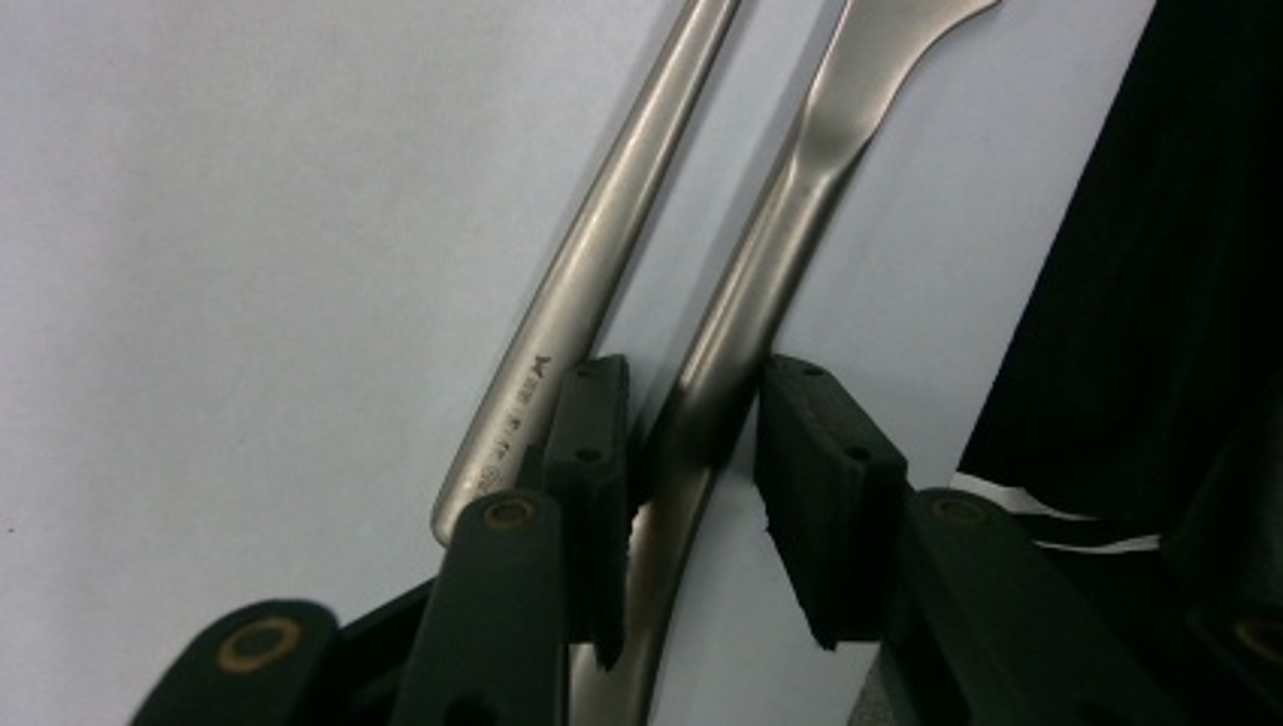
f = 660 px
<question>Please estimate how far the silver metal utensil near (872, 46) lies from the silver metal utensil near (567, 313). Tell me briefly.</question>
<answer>6.1 cm or so.</answer>
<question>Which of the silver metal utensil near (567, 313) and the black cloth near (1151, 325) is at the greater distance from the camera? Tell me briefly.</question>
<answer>It's the black cloth.</answer>
